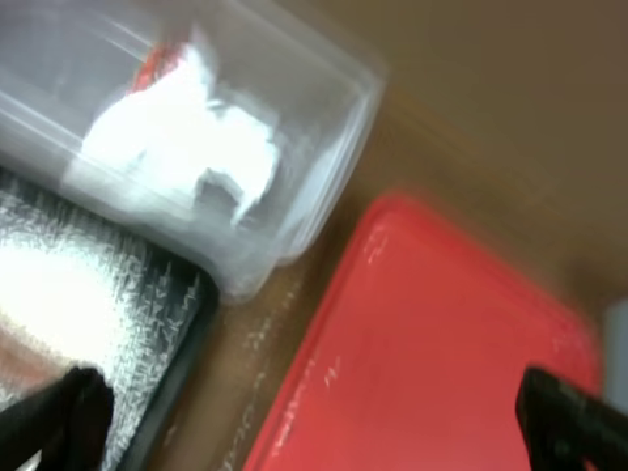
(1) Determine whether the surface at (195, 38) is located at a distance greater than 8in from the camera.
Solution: Yes
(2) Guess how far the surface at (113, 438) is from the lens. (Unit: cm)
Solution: 25.7cm
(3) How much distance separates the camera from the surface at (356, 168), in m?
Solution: 0.431m
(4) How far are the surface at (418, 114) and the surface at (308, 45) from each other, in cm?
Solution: 22.4cm
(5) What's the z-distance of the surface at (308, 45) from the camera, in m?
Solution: 0.322m
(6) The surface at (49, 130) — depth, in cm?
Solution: 31.5cm
